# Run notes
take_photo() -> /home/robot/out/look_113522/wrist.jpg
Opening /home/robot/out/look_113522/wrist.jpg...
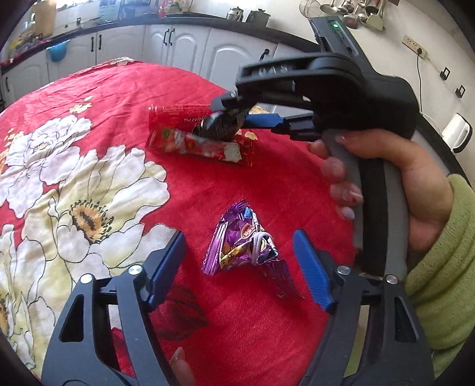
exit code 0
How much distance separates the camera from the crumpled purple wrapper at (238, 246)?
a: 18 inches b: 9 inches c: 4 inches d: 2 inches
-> c
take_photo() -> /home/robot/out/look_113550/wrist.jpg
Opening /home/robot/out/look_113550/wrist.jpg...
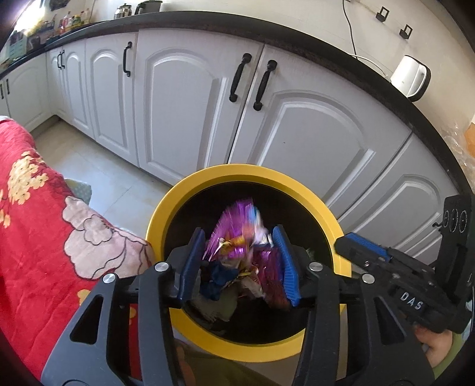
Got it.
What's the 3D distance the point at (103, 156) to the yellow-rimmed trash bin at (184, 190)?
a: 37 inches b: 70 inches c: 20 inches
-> a
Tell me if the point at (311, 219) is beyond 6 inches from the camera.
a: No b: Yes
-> b
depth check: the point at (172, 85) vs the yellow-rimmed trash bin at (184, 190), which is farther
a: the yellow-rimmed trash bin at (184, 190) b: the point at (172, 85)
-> b
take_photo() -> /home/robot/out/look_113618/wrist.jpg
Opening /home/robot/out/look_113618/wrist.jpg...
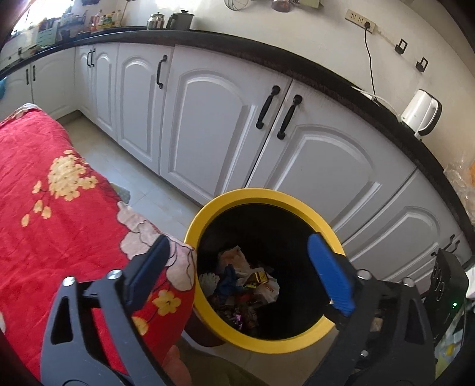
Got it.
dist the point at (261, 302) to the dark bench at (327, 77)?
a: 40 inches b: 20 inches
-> b
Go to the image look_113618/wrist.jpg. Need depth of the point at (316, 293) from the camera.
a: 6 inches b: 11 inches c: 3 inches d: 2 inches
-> b
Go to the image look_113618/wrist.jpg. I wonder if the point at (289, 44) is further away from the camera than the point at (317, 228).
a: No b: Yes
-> b
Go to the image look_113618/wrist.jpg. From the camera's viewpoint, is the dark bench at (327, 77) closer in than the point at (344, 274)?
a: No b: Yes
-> a
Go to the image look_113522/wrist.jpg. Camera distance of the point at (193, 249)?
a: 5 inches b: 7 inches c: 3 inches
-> a
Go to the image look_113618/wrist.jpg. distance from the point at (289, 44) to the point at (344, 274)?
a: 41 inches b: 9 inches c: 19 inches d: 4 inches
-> a
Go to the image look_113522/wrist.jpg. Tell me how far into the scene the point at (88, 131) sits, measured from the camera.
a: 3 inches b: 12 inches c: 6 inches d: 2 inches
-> c
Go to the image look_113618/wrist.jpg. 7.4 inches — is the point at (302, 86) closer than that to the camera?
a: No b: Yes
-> a
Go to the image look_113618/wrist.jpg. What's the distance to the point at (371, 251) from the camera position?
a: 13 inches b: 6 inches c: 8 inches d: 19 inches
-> d
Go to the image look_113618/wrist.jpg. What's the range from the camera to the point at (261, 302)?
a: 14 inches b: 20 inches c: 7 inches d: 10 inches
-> a
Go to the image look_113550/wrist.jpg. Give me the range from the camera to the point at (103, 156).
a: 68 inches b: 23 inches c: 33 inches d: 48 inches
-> c
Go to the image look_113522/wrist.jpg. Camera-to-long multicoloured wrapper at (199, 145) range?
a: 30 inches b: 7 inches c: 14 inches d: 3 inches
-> b
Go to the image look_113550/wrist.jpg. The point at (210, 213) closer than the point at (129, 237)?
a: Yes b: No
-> b
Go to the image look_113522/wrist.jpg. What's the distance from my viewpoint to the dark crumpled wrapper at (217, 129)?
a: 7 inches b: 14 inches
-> a
